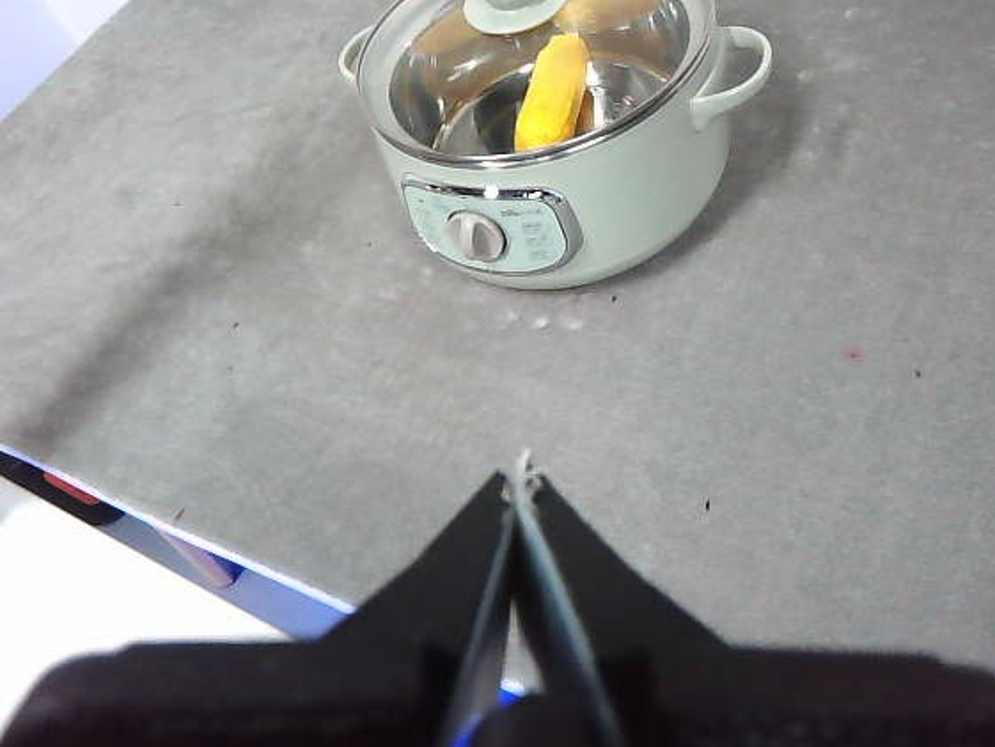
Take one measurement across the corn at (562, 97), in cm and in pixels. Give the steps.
Physical size ≈ 3.7 cm
Edges: (527, 88), (582, 102)
Size in pixels = √((582 - 527)² + (102 - 88)²) = 57 px
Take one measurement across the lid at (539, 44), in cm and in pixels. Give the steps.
Physical size ≈ 23.8 cm
Edges: (359, 83), (713, 8)
Size in pixels = √((713 - 359)² + (83 - 8)²) = 362 px
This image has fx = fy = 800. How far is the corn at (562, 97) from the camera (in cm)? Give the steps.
Distance = focal length × physical size / size in pixels = 800 × 3.7 / 57 = 51.9 cm
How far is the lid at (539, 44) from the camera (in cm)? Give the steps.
Distance = focal length × physical size / size in pixels = 800 × 23.8 / 362 = 52.6 cm
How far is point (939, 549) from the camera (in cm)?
41.3
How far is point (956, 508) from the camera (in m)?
0.423
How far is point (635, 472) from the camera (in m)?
0.479
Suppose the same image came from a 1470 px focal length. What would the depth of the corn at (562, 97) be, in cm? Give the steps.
Distance = focal length × physical size / size in pixels = 1470 × 3.7 / 57 = 95.4 cm
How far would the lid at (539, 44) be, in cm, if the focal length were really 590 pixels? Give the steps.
Distance = focal length × physical size / size in pixels = 590 × 23.8 / 362 = 38.8 cm
